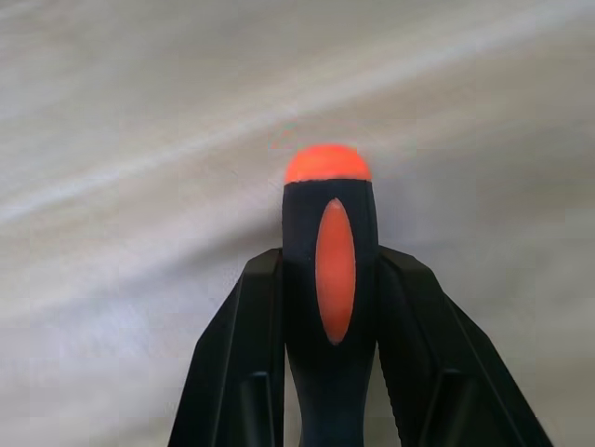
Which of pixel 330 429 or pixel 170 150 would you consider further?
pixel 170 150

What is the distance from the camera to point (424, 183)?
10.8 centimetres

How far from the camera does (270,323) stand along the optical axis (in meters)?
0.065

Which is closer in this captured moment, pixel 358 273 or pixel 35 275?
pixel 358 273

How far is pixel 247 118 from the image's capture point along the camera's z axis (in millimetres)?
115

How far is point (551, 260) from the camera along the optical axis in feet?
0.339

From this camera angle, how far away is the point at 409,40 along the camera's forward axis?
4.45 inches

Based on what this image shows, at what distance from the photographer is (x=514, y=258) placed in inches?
4.10

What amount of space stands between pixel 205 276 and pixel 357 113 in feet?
0.223

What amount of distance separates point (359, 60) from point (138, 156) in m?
0.076

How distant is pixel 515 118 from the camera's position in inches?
4.25

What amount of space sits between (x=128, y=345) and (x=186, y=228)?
0.130 ft

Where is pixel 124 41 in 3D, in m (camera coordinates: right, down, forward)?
(-0.058, -0.062, 0.122)

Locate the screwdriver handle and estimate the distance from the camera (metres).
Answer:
(333,261), 0.081 metres

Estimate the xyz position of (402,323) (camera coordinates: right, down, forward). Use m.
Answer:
(0.020, 0.019, 0.070)

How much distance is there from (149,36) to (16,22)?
0.049 meters

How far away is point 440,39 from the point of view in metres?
0.112

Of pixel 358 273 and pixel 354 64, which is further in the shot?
pixel 354 64
